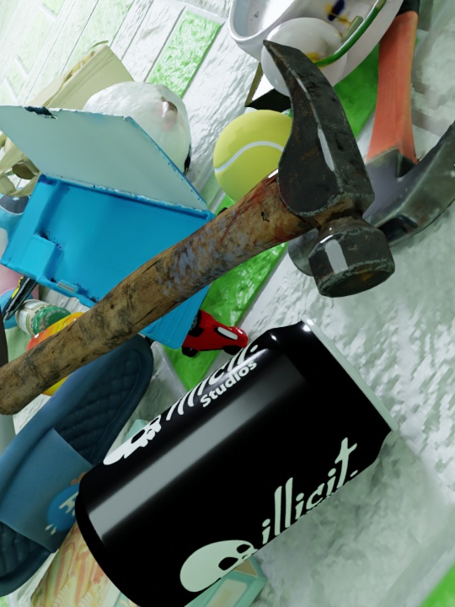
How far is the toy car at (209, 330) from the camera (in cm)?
53.9
